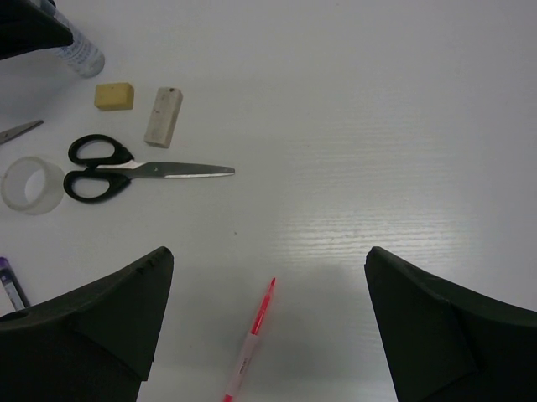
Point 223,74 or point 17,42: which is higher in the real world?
Point 17,42
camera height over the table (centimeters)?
26.7 centimeters
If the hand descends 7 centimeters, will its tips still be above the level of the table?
Yes
